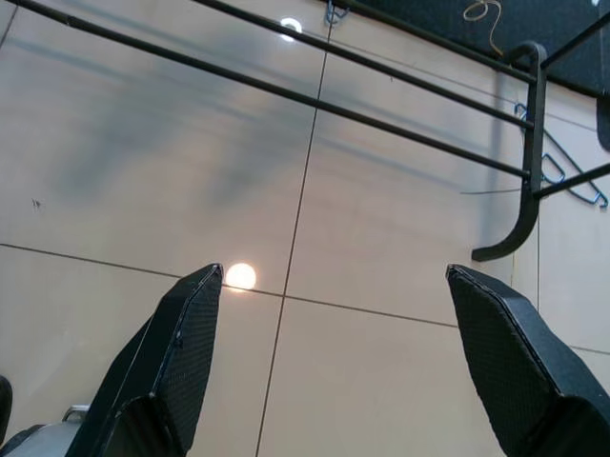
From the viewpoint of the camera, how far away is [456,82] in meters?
0.929

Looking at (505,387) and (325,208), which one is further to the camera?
(325,208)

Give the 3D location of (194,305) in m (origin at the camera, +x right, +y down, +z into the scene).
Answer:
(-0.025, 0.019, 0.089)

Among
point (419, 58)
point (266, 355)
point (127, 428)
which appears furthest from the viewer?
point (419, 58)

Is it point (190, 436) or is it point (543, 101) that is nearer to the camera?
point (190, 436)

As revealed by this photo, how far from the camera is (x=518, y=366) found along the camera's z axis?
0.251 feet

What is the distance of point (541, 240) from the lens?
2.899 feet

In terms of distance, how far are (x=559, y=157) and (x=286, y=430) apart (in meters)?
0.873

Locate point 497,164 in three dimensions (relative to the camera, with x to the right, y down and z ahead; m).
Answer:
(0.410, -0.123, 0.820)

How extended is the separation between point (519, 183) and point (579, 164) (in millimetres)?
186

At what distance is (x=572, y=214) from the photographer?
0.924m

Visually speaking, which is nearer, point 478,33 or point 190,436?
point 190,436

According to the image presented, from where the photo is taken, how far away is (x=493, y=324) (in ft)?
0.282

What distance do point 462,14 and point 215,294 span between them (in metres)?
1.103

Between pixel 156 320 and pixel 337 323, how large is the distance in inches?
25.78

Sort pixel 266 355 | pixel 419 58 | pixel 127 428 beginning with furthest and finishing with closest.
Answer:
pixel 419 58
pixel 266 355
pixel 127 428

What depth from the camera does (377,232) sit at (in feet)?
2.545

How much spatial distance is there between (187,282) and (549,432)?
0.273 ft

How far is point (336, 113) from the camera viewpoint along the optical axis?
76.0 cm

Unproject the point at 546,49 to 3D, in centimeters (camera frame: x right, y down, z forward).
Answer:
(63.9, -45.7, 101.6)

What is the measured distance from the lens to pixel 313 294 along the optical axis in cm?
70.6

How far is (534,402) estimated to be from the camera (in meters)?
0.071

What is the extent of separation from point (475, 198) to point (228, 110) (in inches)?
22.27
